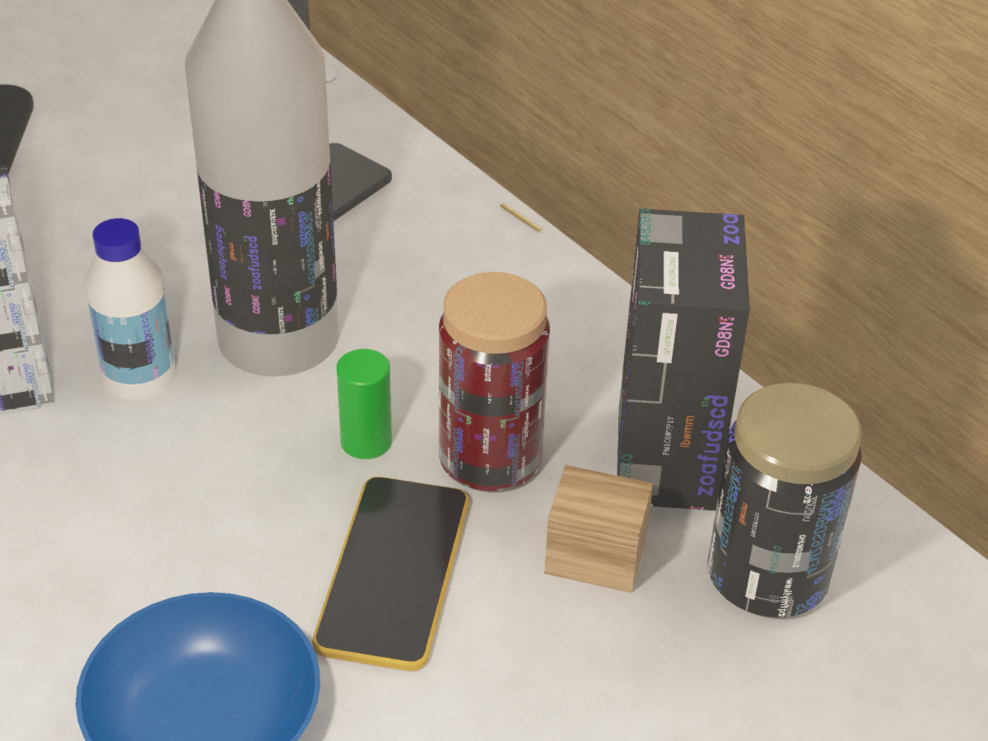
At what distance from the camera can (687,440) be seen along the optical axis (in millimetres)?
1066

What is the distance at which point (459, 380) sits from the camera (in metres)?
1.051

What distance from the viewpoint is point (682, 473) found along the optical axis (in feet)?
3.566

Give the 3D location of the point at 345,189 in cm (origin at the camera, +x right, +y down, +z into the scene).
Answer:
(-11.8, -14.3, 134.0)

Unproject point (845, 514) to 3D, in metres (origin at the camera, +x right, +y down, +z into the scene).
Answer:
(0.208, 0.085, 0.998)

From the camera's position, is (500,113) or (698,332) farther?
(500,113)

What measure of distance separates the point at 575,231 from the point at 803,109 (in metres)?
0.416

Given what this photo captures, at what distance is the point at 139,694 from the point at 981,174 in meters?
0.770

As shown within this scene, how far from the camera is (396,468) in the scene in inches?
44.53

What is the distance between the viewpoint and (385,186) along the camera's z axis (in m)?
1.358

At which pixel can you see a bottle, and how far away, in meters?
(128, 314), 1.119 meters

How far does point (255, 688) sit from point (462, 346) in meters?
0.239

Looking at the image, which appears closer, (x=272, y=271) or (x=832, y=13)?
(x=272, y=271)

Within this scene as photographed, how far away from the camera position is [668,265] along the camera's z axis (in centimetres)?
101.6

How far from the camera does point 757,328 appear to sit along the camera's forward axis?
165.1cm

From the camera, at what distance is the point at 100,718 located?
959 mm

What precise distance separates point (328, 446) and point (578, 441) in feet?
0.557

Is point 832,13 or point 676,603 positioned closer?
point 676,603
